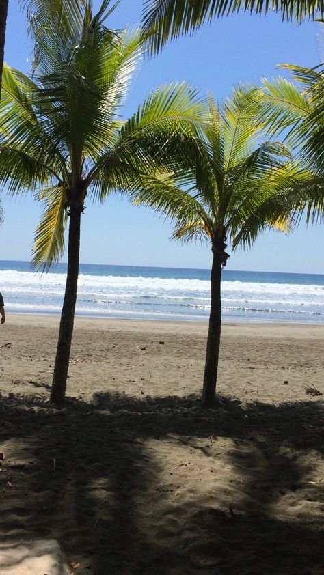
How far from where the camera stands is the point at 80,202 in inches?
270

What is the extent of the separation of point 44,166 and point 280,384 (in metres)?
5.39

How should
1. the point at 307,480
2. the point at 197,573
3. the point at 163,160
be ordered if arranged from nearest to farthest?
the point at 197,573 < the point at 307,480 < the point at 163,160

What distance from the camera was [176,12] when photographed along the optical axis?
4875 millimetres

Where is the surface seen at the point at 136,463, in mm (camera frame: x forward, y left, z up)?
(4617, 228, -1563)

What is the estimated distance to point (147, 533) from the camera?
11.0ft

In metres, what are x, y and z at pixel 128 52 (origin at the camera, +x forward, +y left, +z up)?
(6.98, 0.45, 3.15)

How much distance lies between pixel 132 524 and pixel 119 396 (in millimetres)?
4170

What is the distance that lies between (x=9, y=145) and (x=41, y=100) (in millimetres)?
828

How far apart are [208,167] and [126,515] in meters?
4.83

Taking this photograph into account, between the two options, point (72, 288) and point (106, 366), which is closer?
point (72, 288)

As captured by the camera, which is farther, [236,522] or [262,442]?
[262,442]

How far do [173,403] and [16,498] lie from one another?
377cm

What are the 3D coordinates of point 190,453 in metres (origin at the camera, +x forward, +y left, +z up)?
(5.02, -0.27, -1.60)

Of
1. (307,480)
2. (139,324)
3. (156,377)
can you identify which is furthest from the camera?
(139,324)

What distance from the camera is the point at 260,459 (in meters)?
4.84

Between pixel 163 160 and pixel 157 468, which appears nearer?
pixel 157 468

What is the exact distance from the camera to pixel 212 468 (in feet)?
15.0

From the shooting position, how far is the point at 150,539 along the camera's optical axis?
3279 mm

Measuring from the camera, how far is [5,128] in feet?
21.6

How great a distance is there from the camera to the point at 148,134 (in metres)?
6.58

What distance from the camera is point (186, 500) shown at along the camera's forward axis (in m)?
3.85

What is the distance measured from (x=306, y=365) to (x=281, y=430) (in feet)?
18.9
